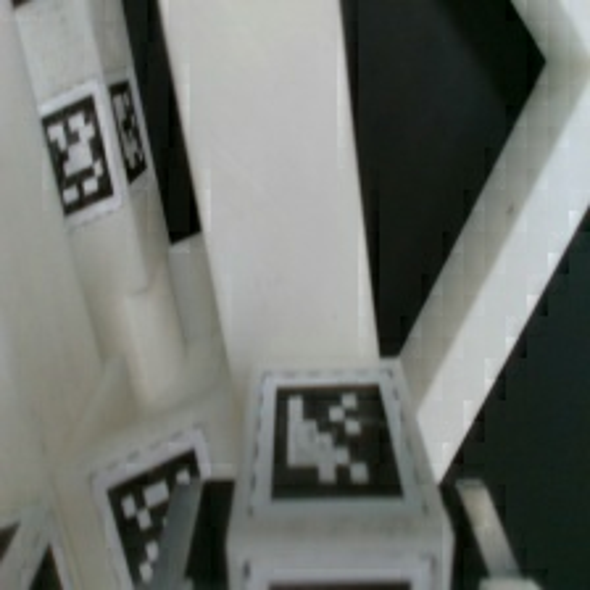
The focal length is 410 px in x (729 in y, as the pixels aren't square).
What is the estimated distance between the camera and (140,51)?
0.17 m

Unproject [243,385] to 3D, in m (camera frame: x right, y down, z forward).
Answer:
(-0.012, 0.012, 0.092)

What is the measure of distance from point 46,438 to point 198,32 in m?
0.06

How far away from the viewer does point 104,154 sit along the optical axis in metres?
0.15

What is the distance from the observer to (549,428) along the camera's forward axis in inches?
8.03

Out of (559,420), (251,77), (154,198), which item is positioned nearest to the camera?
(251,77)

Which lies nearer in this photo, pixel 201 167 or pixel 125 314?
pixel 201 167

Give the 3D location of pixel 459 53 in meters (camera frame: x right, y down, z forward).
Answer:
(0.066, -0.055, 0.172)

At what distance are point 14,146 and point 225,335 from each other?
57 mm

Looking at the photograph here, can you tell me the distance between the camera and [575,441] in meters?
0.21

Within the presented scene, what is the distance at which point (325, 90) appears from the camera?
3.22 inches

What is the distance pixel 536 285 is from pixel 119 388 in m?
0.15

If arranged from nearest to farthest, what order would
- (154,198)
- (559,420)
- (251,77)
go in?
(251,77), (154,198), (559,420)

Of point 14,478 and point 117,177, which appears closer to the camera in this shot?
point 14,478

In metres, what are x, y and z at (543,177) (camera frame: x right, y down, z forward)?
(0.089, -0.023, 0.152)

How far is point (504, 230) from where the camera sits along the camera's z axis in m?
0.16

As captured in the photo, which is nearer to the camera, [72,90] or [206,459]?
[206,459]

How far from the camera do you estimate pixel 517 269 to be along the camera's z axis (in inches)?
6.18

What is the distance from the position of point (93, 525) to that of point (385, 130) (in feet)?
0.44

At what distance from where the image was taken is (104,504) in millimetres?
93

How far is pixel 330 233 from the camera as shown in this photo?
3.41 inches

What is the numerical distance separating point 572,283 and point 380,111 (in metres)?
0.10

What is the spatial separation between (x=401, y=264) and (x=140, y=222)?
0.11 m
